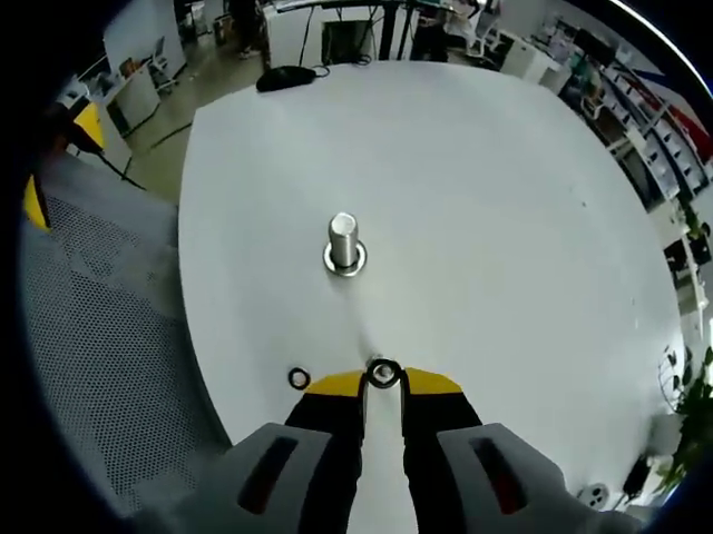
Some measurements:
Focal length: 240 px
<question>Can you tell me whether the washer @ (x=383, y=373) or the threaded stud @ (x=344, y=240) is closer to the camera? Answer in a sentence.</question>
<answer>Looking at the washer @ (x=383, y=373) and the threaded stud @ (x=344, y=240), what sits nearer the lens is the washer.</answer>
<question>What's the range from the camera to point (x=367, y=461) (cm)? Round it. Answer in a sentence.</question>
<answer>Point (x=367, y=461) lies at roughly 15cm from the camera.</answer>
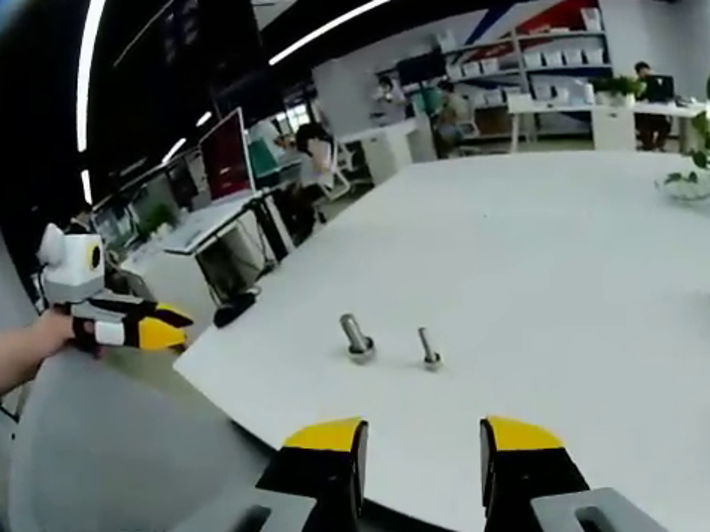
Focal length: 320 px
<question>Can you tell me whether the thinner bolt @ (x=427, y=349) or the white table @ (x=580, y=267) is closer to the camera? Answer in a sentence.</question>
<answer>Looking at the thinner bolt @ (x=427, y=349) and the white table @ (x=580, y=267), what sits nearer the lens is the thinner bolt.</answer>
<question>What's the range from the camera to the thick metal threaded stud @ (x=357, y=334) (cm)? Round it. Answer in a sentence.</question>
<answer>The thick metal threaded stud @ (x=357, y=334) lies at roughly 39cm from the camera.</answer>
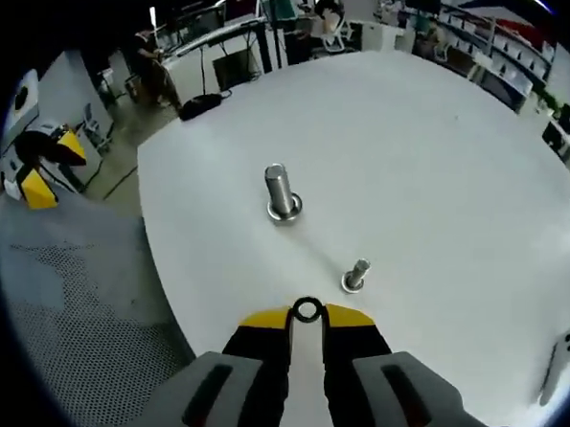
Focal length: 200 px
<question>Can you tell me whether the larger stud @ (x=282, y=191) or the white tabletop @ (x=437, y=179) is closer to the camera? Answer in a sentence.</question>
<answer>Looking at the larger stud @ (x=282, y=191) and the white tabletop @ (x=437, y=179), what sits nearer the lens is the larger stud.</answer>
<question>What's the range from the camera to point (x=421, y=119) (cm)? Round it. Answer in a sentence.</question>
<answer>Point (x=421, y=119) lies at roughly 29cm from the camera.</answer>
